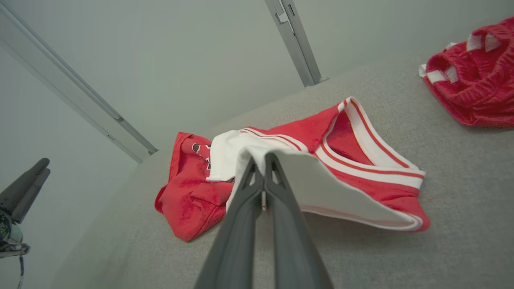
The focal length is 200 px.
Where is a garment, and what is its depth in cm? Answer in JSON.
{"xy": [336, 137], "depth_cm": 23.7}
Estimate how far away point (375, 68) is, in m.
0.342
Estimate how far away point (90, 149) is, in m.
0.899
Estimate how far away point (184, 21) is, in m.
0.655
